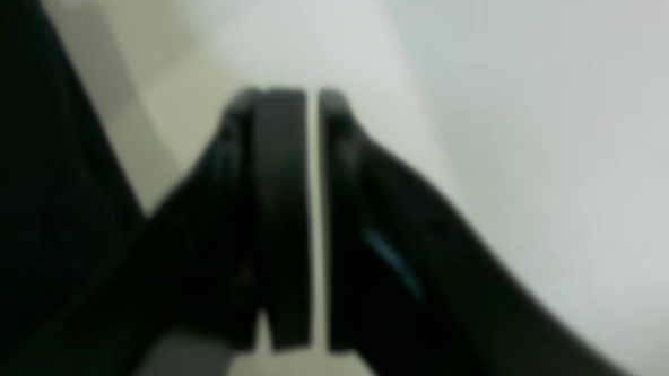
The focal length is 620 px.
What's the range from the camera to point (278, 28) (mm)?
239

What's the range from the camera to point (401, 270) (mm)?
79

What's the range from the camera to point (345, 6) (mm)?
241

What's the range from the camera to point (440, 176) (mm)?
208

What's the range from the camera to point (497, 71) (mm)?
224

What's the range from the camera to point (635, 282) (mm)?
189

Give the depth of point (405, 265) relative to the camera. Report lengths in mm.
78

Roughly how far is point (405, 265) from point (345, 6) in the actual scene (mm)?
182

